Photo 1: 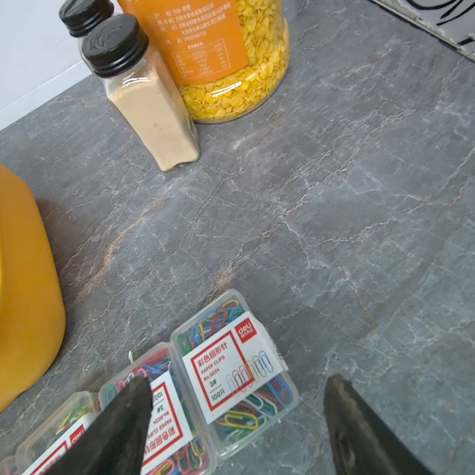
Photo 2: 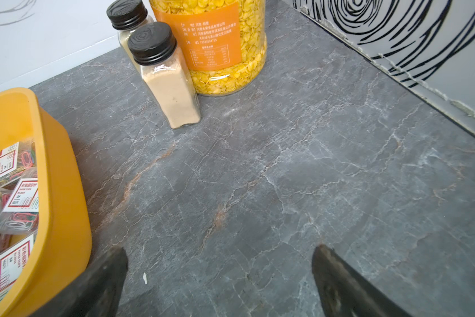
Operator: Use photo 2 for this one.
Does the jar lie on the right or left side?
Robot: left
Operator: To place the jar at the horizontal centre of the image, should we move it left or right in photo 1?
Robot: right
